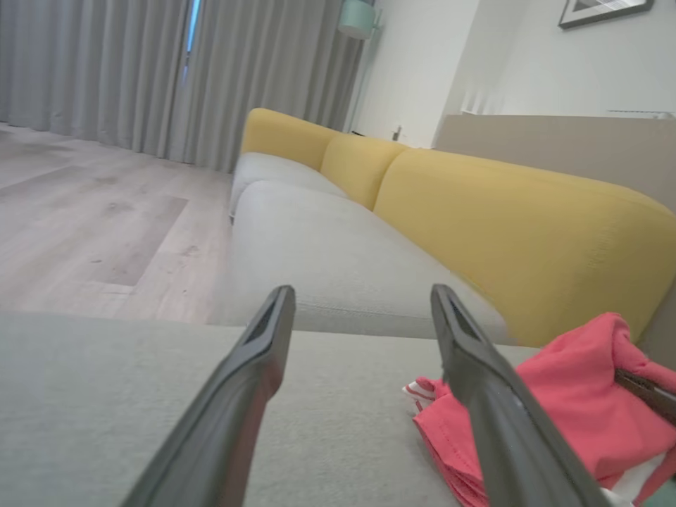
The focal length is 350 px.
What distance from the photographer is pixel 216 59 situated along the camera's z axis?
3139 millimetres

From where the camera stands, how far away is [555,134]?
112.4 cm

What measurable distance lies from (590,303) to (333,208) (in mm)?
775

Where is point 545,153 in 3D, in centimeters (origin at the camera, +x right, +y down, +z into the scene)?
(71.3, -34.7, 114.8)

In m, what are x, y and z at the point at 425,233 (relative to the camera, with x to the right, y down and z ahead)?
(0.302, -0.069, 1.176)

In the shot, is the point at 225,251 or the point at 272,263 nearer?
the point at 272,263

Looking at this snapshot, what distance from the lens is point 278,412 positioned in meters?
0.252

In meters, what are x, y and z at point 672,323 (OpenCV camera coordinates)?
(0.760, 0.158, 0.706)

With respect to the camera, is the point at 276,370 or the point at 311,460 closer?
the point at 276,370

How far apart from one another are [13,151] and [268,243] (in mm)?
2354

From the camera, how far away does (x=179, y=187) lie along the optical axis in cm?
239.3

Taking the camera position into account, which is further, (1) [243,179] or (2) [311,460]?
(1) [243,179]

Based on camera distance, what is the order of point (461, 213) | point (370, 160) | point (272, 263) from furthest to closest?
point (370, 160) > point (461, 213) > point (272, 263)

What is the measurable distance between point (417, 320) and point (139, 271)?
98.0cm

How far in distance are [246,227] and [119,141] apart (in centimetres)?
296.5

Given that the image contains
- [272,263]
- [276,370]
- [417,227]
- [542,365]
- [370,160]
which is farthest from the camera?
[370,160]

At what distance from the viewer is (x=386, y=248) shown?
33.63 inches

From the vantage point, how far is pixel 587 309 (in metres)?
0.656

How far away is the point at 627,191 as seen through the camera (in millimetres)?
681

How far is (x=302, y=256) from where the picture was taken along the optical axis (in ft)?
2.216

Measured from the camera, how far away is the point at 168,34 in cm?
298.9

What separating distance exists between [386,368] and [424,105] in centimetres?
199.2

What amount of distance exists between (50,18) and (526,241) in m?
3.799
